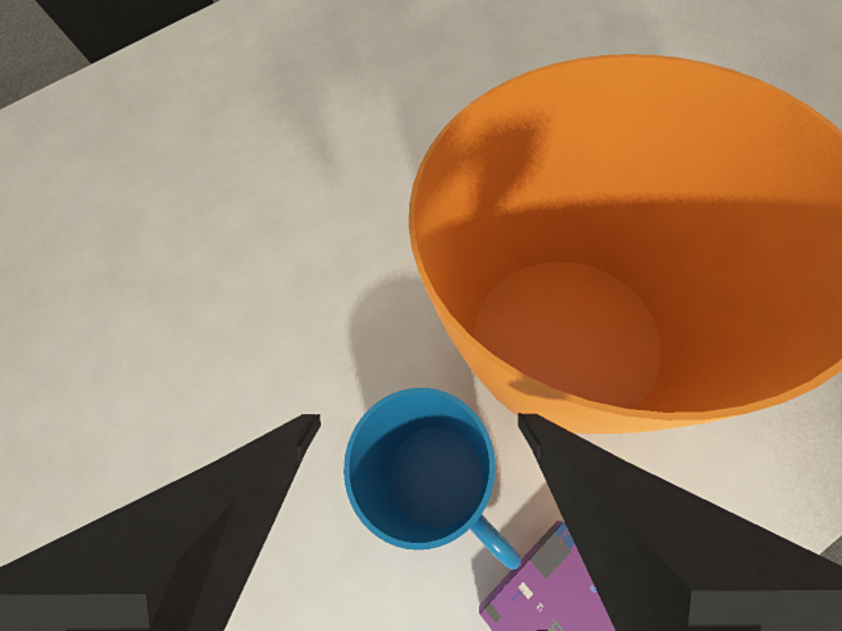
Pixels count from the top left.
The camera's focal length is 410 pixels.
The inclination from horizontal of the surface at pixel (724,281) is 81 degrees.
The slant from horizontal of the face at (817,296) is 84 degrees.
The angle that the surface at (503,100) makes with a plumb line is 4 degrees.
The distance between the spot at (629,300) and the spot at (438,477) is 21.7 cm.
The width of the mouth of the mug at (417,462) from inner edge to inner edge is 8.0 cm.
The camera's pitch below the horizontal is 63 degrees.
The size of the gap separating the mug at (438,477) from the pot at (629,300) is 1.6 cm.
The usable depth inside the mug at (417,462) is 8.9 cm.
